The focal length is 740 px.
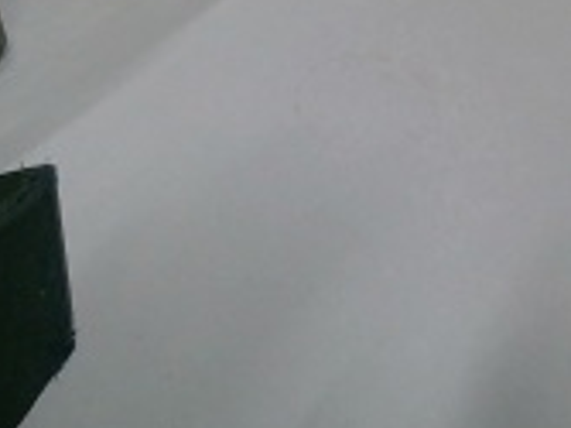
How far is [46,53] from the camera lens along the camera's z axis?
21.3cm

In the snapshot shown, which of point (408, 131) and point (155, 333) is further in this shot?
point (408, 131)

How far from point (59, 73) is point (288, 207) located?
0.254 ft

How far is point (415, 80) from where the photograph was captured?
211 millimetres

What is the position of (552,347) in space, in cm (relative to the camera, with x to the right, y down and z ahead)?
(5.9, 2.9, 16.1)

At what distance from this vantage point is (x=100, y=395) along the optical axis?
15.4 cm

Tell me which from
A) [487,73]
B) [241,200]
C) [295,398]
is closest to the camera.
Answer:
[295,398]

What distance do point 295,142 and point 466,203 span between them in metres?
0.05

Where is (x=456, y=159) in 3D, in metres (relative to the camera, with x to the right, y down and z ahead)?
(0.046, -0.015, 0.193)

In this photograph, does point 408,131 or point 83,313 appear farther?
point 408,131

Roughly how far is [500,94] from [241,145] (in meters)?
0.08

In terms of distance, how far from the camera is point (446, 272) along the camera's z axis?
172 mm

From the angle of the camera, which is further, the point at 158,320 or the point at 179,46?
the point at 179,46

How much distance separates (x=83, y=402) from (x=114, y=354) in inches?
0.43

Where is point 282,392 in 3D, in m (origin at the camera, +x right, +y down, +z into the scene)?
(0.000, 0.035, 0.154)

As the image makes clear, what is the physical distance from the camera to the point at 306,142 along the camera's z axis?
0.640 ft

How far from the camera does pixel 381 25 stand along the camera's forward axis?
225mm

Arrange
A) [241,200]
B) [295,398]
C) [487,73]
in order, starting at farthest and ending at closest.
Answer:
[487,73] > [241,200] > [295,398]

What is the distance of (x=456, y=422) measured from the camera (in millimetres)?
151

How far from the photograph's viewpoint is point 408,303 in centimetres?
16.7

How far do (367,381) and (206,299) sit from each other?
39 millimetres

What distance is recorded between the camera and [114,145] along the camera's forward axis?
193mm

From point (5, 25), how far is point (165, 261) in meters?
0.10
